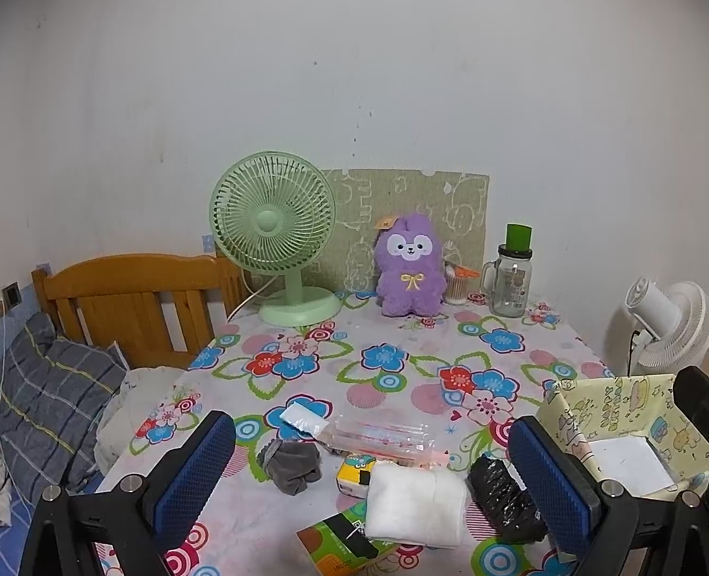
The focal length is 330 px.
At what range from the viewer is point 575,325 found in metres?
0.780

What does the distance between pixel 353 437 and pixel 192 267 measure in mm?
651

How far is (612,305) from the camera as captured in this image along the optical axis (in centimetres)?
74.9

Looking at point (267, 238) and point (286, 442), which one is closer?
point (286, 442)

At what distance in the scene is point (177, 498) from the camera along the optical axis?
6.2cm

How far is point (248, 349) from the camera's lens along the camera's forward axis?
55.4 cm

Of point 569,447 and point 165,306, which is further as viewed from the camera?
point 165,306

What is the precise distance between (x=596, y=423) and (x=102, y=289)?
1200 millimetres

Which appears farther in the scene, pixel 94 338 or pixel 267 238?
pixel 94 338

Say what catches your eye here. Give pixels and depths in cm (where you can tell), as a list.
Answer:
- green-orange carton (344, 543): 20.5 cm
- purple plush (409, 266): 64.7 cm
- cotton-swab cup (456, 285): 68.9 cm
- crumpled black plastic bag (505, 497): 22.9 cm
- clear plastic packet (384, 437)
- folded white cloth (417, 505): 22.0 cm

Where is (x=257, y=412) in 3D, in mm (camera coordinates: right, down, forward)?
(-129, 160, 398)

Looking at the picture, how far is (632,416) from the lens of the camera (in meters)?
0.263

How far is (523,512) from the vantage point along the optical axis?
7.93 inches

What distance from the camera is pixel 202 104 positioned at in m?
0.662

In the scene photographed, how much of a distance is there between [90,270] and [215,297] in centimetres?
47.7

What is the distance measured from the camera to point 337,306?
27.23 inches

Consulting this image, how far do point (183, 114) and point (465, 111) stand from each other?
67.4cm

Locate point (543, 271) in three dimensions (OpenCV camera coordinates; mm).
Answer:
(478, -52, 742)
